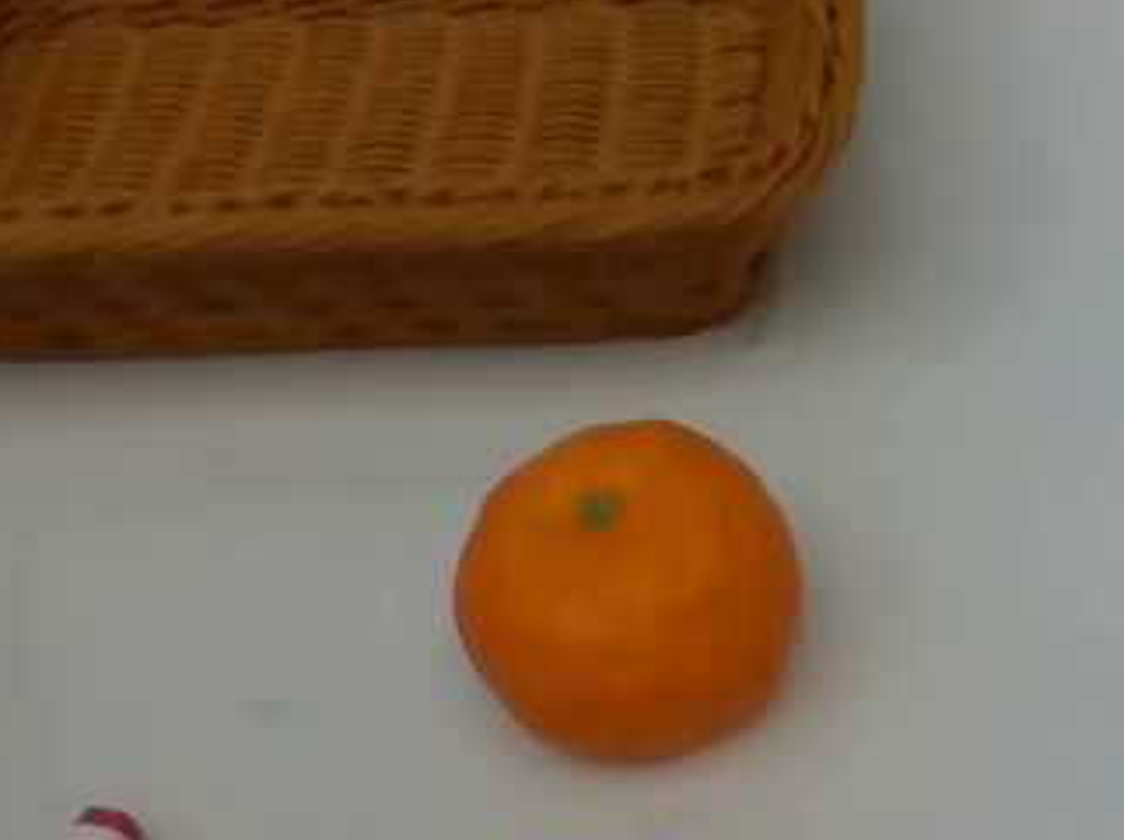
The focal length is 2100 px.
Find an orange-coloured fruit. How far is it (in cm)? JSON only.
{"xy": [625, 603], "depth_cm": 41.5}
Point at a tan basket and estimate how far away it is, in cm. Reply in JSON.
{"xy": [414, 68], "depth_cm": 63.2}
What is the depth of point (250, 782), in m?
0.46
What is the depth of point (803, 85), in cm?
52.5
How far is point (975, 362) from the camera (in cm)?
53.1
